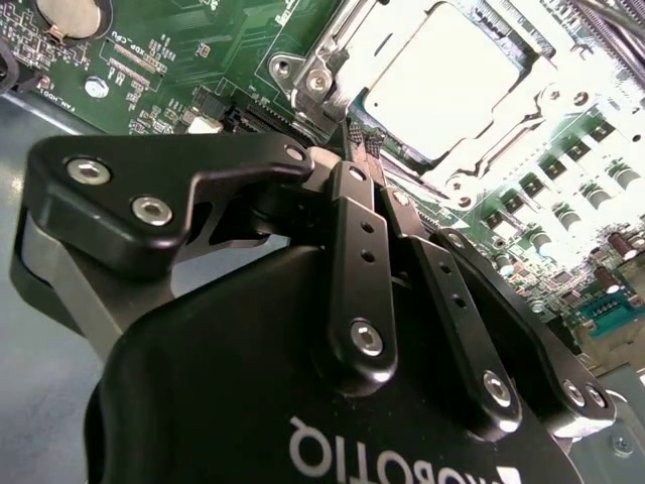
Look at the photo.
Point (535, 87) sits fourteen centimetres from the camera.
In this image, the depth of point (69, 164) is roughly seven centimetres.
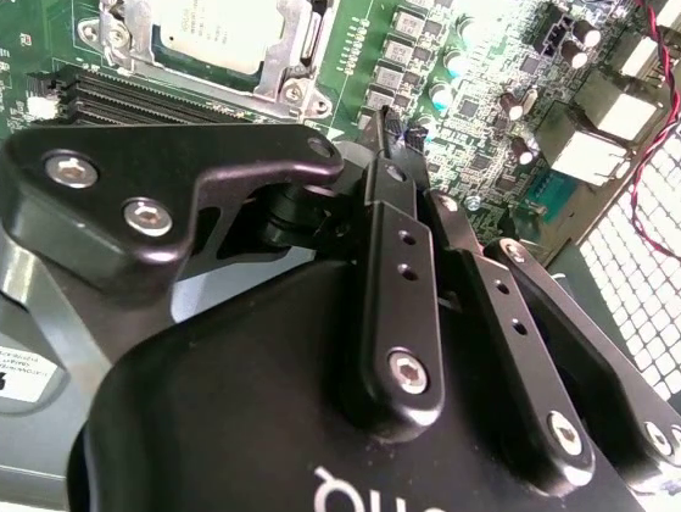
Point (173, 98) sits twenty centimetres from the camera.
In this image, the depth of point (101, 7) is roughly eighteen centimetres.
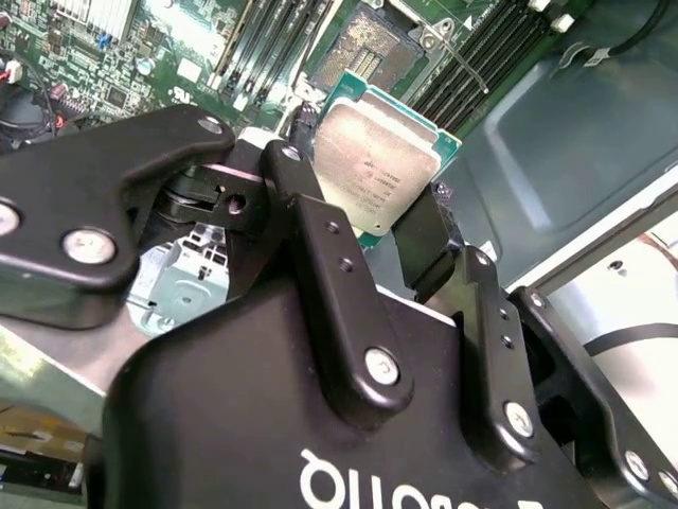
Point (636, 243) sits thirty-eight centimetres from the camera.
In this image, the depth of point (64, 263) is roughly six centimetres.
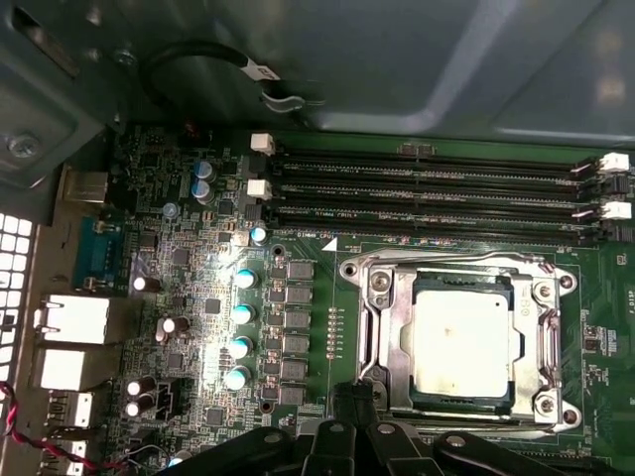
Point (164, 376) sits seventeen centimetres from the camera.
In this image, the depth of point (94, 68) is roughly twelve centimetres.
